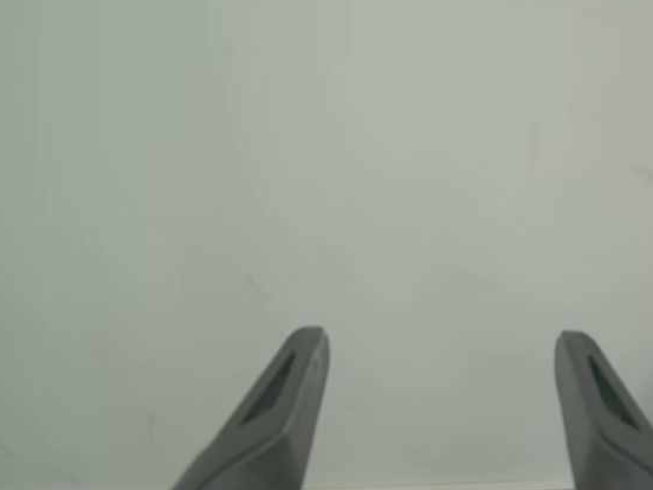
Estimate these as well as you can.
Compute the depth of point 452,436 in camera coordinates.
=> Maybe 675 millimeters.
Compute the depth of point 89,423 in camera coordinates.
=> Maybe 841 millimeters.
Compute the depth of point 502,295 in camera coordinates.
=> Maybe 592 millimeters.
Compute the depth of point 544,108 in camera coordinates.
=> Maybe 518 millimeters.
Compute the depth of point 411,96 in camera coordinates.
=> Maybe 555 millimeters.
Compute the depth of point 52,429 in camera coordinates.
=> Maybe 867 millimeters.
